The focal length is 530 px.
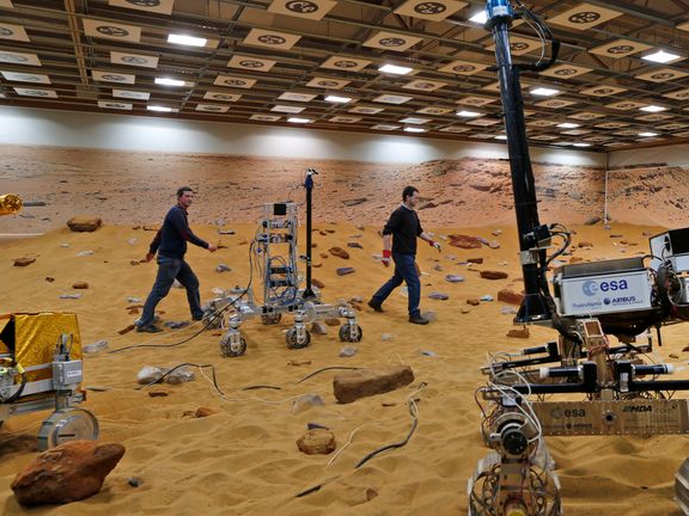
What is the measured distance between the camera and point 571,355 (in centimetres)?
282

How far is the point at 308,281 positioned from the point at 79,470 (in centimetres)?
448

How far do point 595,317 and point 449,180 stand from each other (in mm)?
13693

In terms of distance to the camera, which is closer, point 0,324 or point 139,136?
point 0,324

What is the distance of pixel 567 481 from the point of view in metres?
2.50

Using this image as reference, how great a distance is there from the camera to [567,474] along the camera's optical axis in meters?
2.59

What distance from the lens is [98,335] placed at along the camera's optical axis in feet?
23.9

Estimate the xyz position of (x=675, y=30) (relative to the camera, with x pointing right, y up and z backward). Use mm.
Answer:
(5314, 3663, -8126)

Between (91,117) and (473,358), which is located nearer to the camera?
(473,358)

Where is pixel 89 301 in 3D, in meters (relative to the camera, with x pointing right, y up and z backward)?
(-4.30, -0.74, -9.27)

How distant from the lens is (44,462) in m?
2.55

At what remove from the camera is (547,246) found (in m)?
2.59

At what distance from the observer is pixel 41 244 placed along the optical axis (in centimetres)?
1194

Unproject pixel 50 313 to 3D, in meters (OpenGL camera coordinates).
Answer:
(-1.72, -0.33, -3.24)

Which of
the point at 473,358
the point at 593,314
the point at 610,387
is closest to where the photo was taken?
the point at 610,387

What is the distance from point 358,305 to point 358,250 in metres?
4.14

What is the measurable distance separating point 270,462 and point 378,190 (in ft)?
40.9

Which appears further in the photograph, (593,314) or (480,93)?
(480,93)

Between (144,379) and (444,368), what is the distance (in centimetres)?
276

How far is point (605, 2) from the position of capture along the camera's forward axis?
6.58 metres

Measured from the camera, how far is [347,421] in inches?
143

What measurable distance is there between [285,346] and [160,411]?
2.38 m

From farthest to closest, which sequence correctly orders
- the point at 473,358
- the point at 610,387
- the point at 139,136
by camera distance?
the point at 139,136 > the point at 473,358 > the point at 610,387
